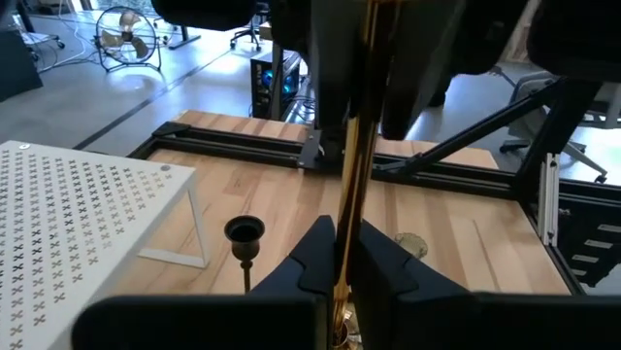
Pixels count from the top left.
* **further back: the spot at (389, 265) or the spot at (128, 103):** The spot at (128, 103).
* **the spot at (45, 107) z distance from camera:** 261 cm.
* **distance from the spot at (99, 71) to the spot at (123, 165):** 382 cm.
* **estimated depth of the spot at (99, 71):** 335 cm.
